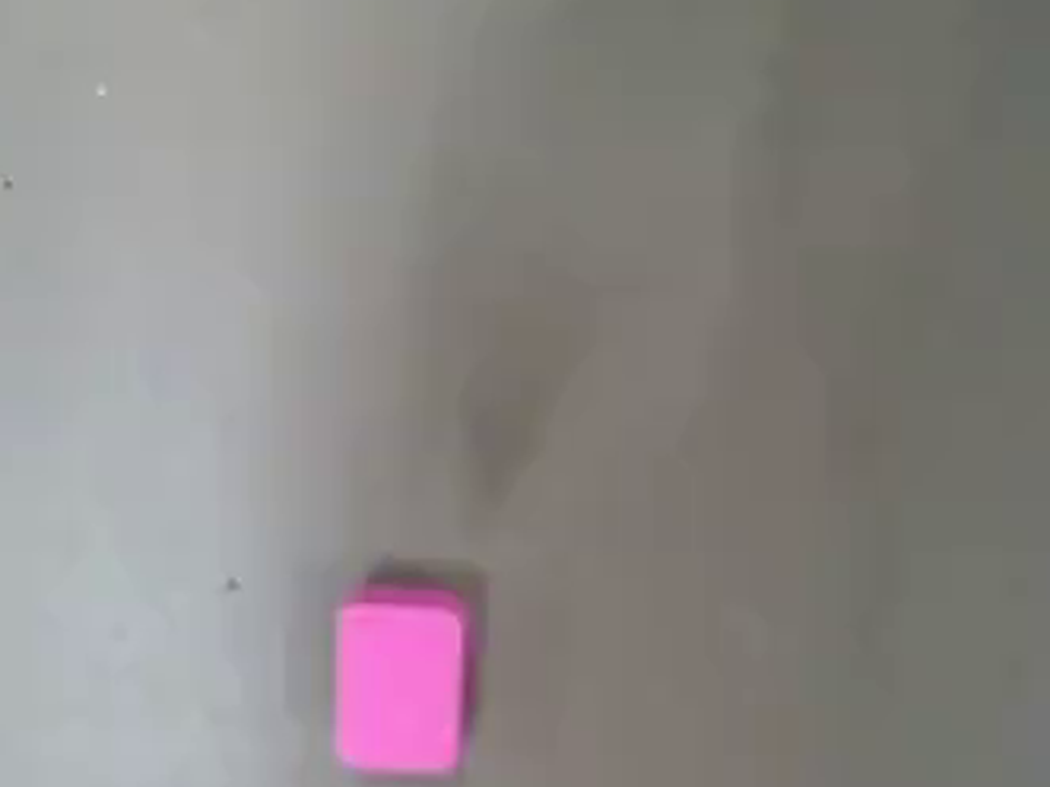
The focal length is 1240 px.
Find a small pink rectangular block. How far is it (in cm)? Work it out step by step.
Pixel: (401, 658)
Edge pixels: (402, 588), (402, 775)
Apparent span = 775 - 588 = 187 px
Real span ≈ 3.5 cm
Distance = focal length × real span / apparent span = 1240 × 3.5 / 187 = 23.2 cm
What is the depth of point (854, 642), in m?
0.232
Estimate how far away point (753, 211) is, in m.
0.215
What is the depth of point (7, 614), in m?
0.241
